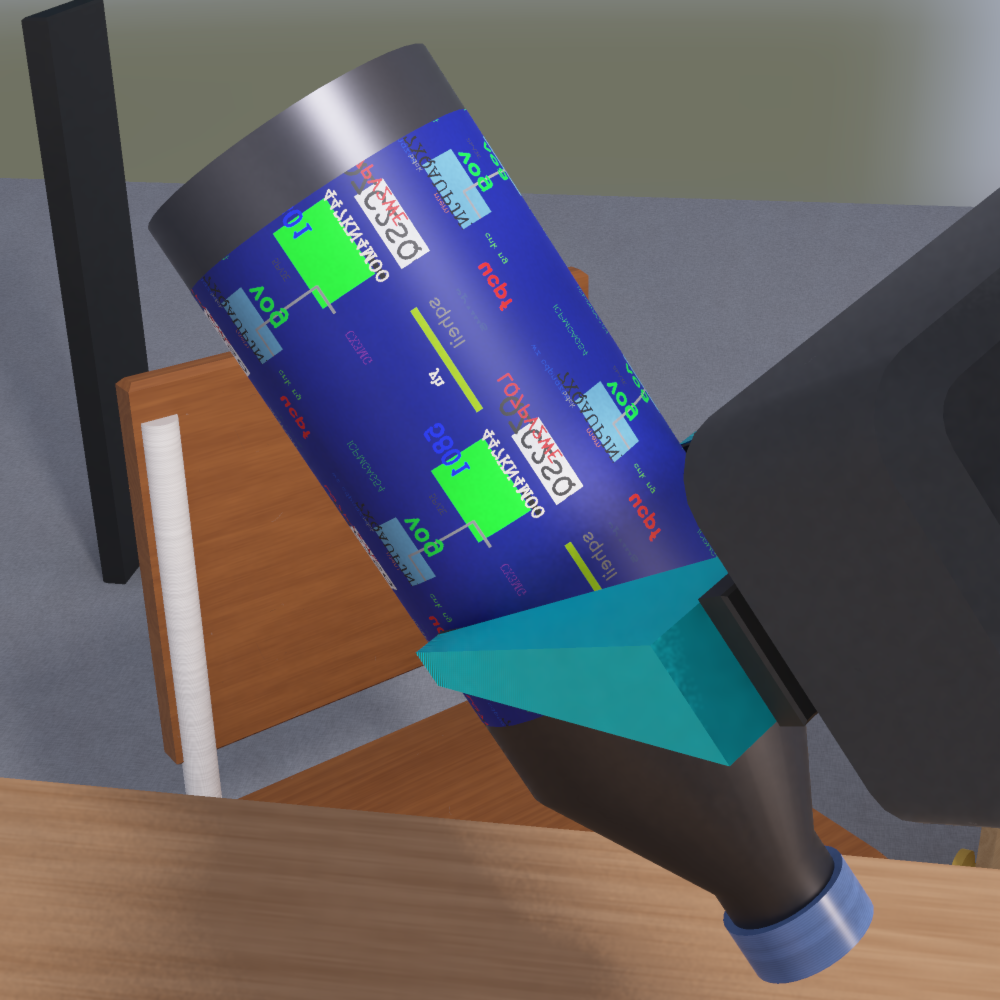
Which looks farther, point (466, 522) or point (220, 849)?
point (220, 849)

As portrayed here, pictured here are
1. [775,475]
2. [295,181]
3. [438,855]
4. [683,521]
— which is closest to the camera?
[775,475]

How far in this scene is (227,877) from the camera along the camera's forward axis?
469mm

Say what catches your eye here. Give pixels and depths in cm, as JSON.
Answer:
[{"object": "bottle", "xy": [490, 454], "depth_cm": 28.1}]

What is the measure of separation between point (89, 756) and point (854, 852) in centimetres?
124.6

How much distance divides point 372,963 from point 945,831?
5.379 feet

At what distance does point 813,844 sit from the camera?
0.322m

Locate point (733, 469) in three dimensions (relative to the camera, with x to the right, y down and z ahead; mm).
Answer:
(26, -3, 168)

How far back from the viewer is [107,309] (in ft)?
7.840

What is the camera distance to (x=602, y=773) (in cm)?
29.5

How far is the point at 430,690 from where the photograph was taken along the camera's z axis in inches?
88.02

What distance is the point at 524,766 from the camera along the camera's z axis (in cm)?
30.9

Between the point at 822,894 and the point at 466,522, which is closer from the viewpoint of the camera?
the point at 466,522

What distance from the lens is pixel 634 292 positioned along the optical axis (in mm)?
3888

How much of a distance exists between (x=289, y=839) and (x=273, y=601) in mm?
718

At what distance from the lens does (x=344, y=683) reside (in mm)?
1270

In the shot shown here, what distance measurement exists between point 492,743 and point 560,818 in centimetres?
12.0

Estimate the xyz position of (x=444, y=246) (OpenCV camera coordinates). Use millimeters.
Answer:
(-10, -47, 279)
